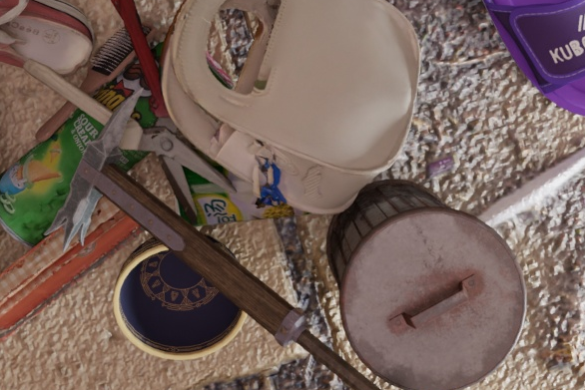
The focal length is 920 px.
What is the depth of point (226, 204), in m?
0.755
